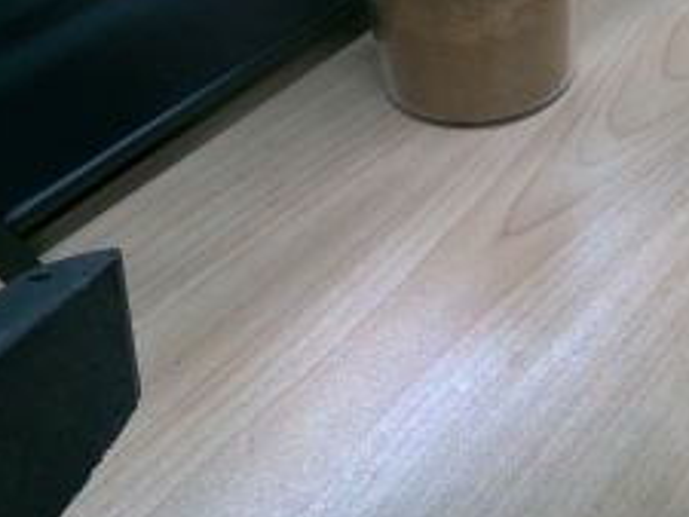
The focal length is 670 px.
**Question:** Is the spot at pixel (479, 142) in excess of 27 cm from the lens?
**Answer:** No.

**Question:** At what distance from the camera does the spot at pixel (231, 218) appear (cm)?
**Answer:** 16.2 cm.

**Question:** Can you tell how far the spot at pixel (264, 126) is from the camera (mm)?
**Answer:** 186 mm.

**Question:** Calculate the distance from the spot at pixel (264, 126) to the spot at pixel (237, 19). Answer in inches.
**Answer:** 1.7 in.

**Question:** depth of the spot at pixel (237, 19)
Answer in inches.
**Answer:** 8.0 in.

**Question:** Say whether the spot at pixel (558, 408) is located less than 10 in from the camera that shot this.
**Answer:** Yes.

